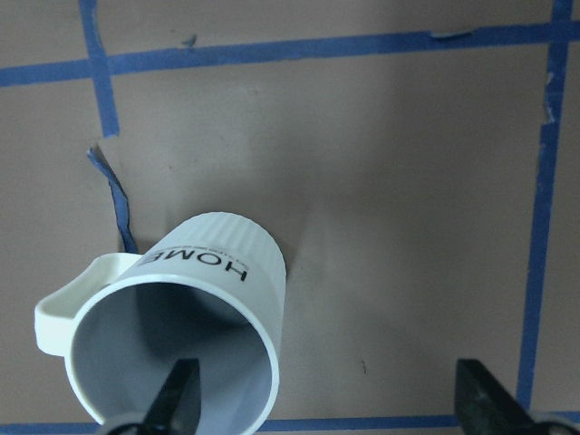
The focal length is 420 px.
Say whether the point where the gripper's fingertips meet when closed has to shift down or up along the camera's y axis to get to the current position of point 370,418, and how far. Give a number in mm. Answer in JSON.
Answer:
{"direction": "down", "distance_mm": 76}

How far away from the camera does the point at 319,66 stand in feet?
0.723

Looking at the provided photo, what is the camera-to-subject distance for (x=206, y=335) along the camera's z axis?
253mm

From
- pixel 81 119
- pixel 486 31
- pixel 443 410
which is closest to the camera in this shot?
pixel 486 31

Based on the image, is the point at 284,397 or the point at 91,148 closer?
the point at 91,148

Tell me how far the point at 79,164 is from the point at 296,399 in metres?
0.200

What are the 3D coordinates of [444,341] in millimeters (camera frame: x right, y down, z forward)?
(95, 76, 262)

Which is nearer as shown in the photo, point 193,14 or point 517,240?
point 193,14

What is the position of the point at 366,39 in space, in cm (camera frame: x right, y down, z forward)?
(3.8, -9.2, 21.6)

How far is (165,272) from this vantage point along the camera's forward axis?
15.8 centimetres

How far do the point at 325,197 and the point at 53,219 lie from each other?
16.2 cm

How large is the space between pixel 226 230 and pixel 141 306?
0.061m

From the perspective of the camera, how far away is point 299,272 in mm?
253

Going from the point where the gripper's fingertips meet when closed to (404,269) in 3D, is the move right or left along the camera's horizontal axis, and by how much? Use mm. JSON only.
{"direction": "right", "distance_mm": 54}

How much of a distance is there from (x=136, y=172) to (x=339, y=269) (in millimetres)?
131

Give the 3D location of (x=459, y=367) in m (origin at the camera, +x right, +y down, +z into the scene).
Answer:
(0.057, 0.050, 0.142)

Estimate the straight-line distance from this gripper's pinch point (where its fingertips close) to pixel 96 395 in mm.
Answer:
95

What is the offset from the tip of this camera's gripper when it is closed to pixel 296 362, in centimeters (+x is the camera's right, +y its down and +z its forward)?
(-1.0, 3.5, 11.1)

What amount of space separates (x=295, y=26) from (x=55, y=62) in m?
0.130

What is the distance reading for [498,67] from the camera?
0.217 m

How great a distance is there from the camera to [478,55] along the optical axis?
216mm

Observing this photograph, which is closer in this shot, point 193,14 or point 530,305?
point 193,14

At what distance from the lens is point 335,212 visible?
9.53 inches

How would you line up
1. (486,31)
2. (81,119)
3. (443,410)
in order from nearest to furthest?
(486,31) → (81,119) → (443,410)

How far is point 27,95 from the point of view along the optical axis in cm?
23.1

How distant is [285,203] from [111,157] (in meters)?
0.102

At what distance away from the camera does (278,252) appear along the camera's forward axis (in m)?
0.240
